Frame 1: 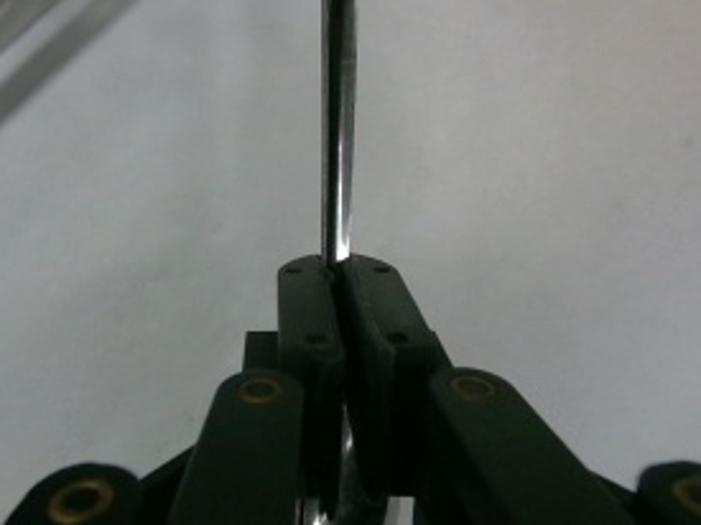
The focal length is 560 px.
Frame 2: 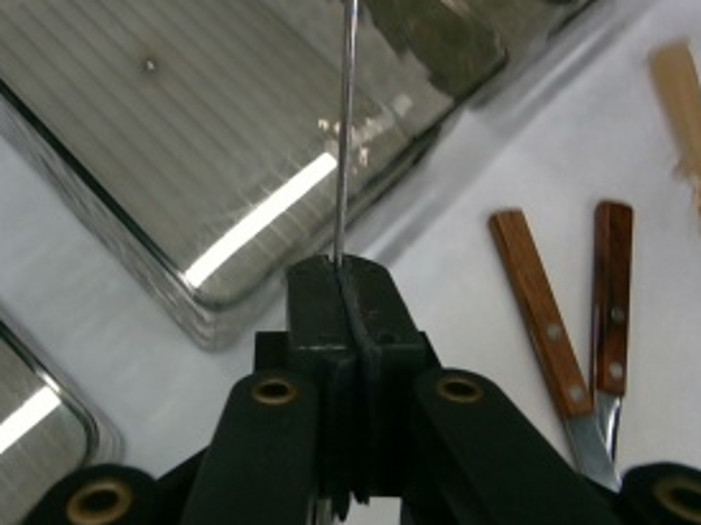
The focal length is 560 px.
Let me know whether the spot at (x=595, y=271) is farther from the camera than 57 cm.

no

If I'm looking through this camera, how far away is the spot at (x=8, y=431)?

The camera is separated from the spot at (x=8, y=431) by 19.6 cm.

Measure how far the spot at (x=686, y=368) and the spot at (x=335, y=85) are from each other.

In the real scene, the spot at (x=686, y=368) and the spot at (x=335, y=85) are separated by 21.9 cm, point to point.

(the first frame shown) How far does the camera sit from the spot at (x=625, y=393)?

The camera's distance to the spot at (x=625, y=393) comes out to 15.5 cm.

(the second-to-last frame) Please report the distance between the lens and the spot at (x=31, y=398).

Along the camera's viewing axis, the spot at (x=31, y=398) is 12.9 cm out.

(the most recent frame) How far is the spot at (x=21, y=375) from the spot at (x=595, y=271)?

The actual distance between the spot at (x=21, y=375) and the spot at (x=595, y=271) is close to 26.4 cm.

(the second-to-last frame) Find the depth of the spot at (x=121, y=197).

The z-distance from the camera to the spot at (x=121, y=197) is 13.5 cm.

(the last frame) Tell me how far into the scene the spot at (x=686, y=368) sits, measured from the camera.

The distance between the lens and the spot at (x=686, y=368) is 28.0 cm.

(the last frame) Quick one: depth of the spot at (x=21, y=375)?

Seen from the camera, the spot at (x=21, y=375) lies at a depth of 20.4 cm.

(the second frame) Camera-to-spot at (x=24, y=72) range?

From where the picture was taken, the spot at (x=24, y=72) is about 24.9 cm away.

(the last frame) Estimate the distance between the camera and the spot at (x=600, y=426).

The spot at (x=600, y=426) appears at a camera distance of 25.3 cm.

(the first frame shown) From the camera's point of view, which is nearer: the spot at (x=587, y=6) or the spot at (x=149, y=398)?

Comparing how far the spot at (x=587, y=6) and the spot at (x=149, y=398) are from the camera, the nearer is the spot at (x=149, y=398).

